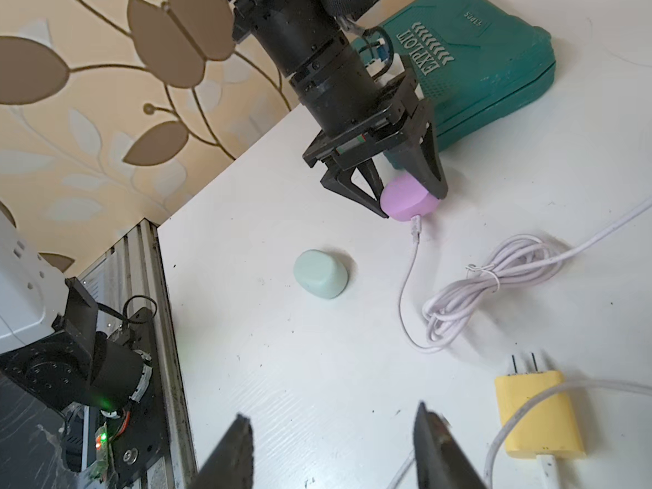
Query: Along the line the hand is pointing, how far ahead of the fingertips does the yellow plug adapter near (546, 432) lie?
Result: roughly 8.6 cm
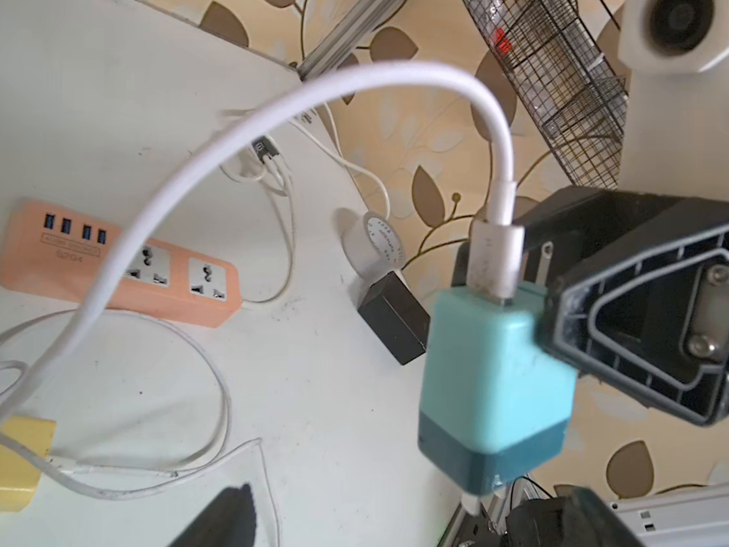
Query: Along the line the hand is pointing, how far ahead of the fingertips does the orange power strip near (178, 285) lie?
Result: roughly 23.6 cm
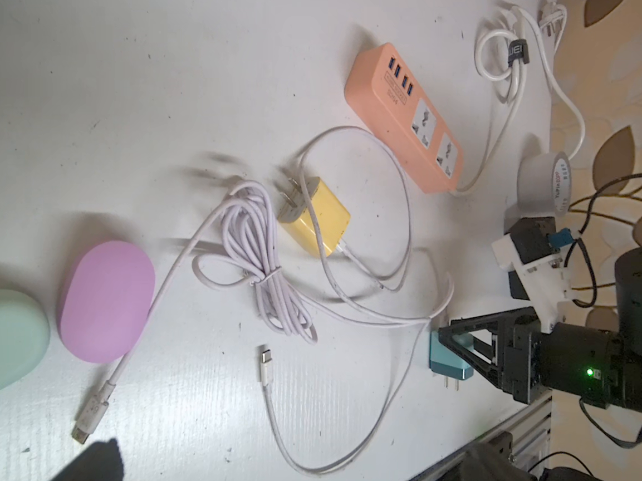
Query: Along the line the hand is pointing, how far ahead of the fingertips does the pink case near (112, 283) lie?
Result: roughly 10.0 cm
